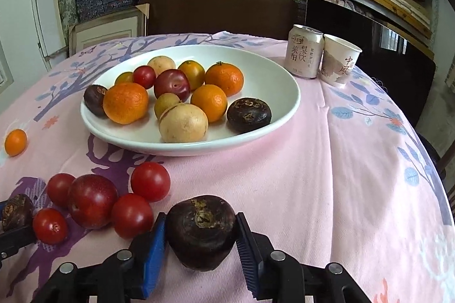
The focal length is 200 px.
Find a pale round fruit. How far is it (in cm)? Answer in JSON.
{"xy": [183, 122], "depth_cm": 15.1}
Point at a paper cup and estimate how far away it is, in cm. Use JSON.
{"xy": [340, 54], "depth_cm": 22.5}
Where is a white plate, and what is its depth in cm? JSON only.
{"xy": [268, 82], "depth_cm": 23.7}
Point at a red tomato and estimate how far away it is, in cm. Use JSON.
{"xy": [131, 215], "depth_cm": 11.5}
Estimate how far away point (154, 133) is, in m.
0.186
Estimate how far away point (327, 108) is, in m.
0.225
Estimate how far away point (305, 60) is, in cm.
26.4
